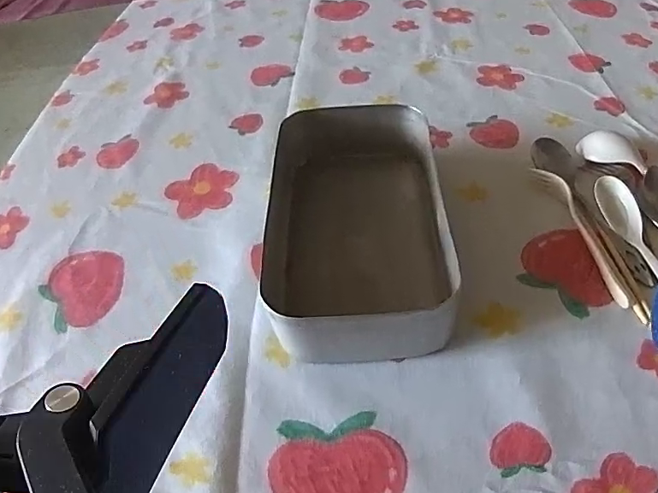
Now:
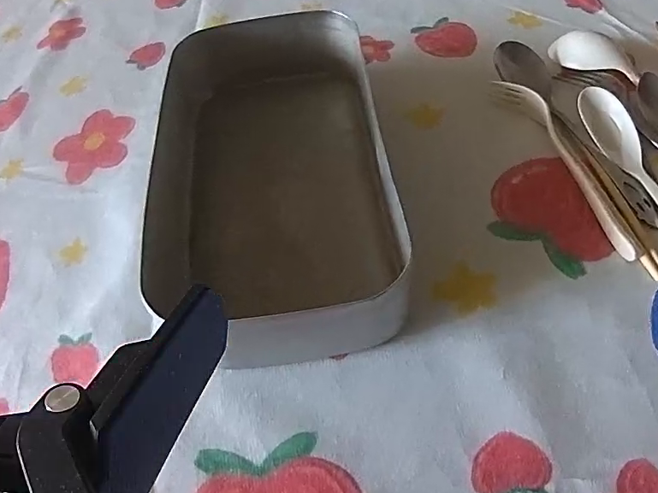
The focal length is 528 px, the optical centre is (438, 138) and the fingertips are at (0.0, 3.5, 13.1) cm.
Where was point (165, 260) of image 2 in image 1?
[272, 279]
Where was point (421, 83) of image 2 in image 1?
[472, 167]
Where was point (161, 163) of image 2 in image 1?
[272, 214]
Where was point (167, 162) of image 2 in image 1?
[275, 213]
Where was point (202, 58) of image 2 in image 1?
[300, 135]
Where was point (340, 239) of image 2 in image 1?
[403, 277]
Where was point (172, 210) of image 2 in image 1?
[276, 248]
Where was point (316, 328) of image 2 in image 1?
[380, 331]
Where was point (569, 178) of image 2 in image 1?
[582, 244]
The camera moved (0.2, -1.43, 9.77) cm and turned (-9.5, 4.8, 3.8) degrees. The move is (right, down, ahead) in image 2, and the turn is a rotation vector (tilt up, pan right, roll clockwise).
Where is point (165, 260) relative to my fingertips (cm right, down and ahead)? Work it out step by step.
In image 1: (272, 279)
Lens distortion: too large to triangulate
Estimated depth ≈ 22.9 cm
Right of the camera ≈ -13.4 cm
Down from the camera ≈ 6.0 cm
From the fingertips = (right, down, depth) - fingertips = (-13.4, 6.0, 22.9) - (0.0, 3.5, 13.1) = (-13.4, 2.5, 9.8) cm
Would the fingertips close on that exact spot? no
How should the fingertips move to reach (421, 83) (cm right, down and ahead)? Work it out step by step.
In image 1: (472, 167)
Lens distortion: small
With the camera's turn undone = (472, 167) rotated by (9.5, -4.8, -3.8) degrees = (427, 78)
Parallax in x = 427 - 421 = 6 px, too small to triangulate
Estimated depth ≈ 37.1 cm
Right of the camera = (x - centre x) * depth / focal length = (421 - 438) * 37.1 / 528 = -1.2 cm
Down from the camera = (y - centre y) * depth / focal length = (83 - 138) * 37.1 / 528 = -3.9 cm
From the fingertips = (right, down, depth) - fingertips = (-1.2, -3.9, 37.1) - (0.0, 3.5, 13.1) = (-1.2, -7.4, 24.0) cm
Would the fingertips close on that exact spot? no
